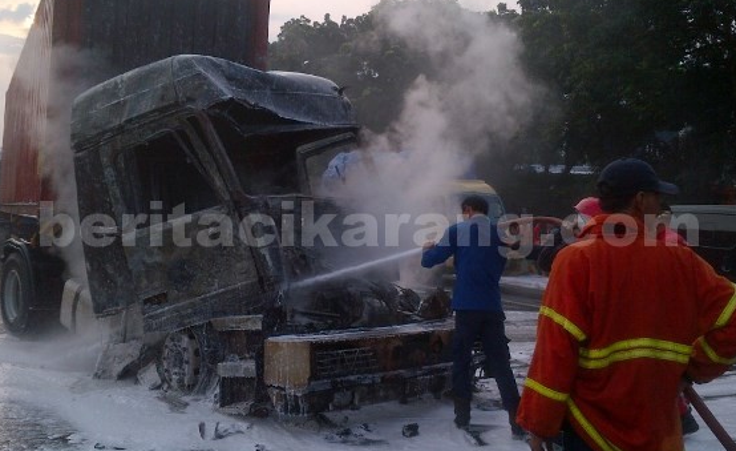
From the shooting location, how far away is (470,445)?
5360 millimetres

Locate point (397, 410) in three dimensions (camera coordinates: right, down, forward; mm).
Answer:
(222, 1372, 6230)

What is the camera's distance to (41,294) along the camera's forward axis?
8.77 m

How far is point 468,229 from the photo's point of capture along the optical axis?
5729 mm

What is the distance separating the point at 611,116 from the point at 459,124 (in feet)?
38.8

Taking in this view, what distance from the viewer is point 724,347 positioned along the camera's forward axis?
107 inches

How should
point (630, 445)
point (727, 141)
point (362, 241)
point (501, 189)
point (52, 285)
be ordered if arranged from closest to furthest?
point (630, 445)
point (362, 241)
point (52, 285)
point (727, 141)
point (501, 189)

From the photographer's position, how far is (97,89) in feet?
21.8

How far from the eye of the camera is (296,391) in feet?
17.3

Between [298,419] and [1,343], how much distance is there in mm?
4652

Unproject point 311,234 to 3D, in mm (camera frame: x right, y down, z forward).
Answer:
(-411, 67, 6082)

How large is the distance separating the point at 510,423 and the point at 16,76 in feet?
30.1

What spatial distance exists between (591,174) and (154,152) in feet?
63.4

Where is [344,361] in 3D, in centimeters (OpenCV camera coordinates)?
(-15, 90, 555)

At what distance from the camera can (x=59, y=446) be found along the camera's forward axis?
5236mm

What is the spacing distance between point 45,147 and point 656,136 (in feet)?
54.9

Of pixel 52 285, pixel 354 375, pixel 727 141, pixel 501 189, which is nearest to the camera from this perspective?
pixel 354 375

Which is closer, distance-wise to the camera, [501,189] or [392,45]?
[392,45]

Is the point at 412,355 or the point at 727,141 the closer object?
the point at 412,355

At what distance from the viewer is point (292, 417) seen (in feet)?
18.0

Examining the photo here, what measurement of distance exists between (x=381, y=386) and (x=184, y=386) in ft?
4.88

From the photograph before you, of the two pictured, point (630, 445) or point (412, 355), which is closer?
point (630, 445)

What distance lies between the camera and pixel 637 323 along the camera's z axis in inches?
104
